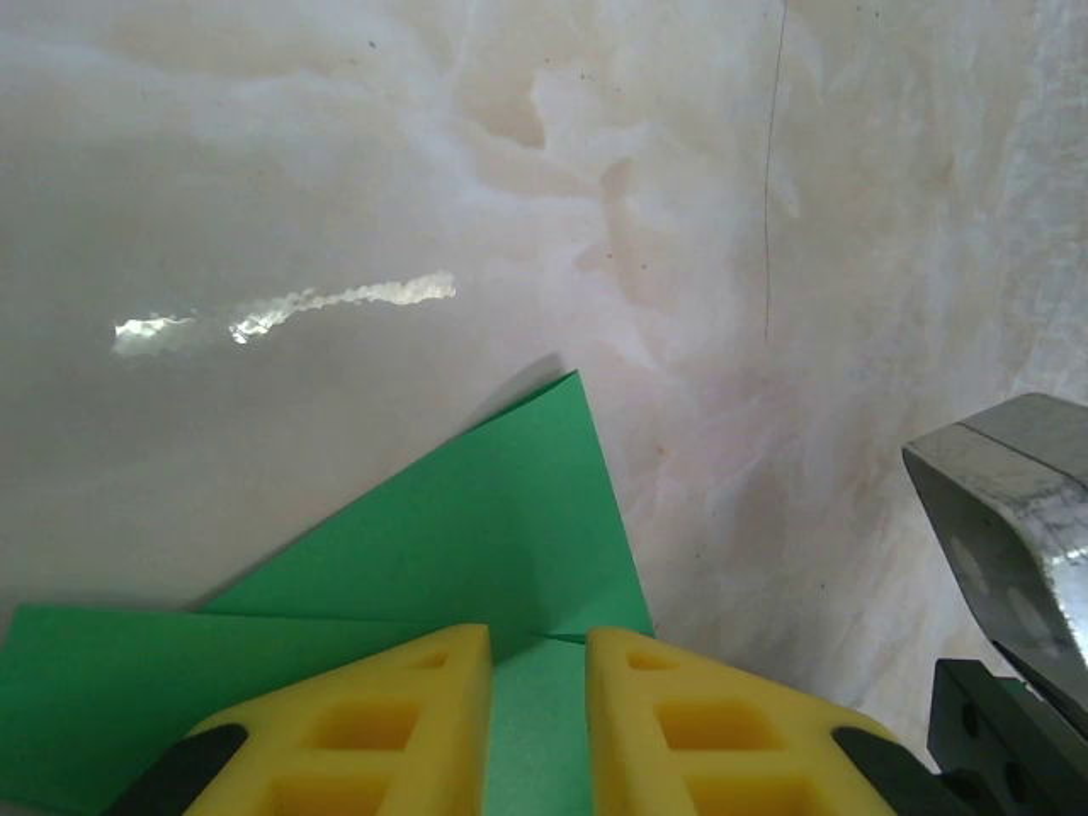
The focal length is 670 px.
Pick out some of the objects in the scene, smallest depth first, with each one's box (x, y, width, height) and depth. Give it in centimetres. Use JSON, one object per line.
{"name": "green paper", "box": [0, 607, 592, 209], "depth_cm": 6.3}
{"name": "green paper", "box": [204, 374, 449, 267], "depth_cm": 9.4}

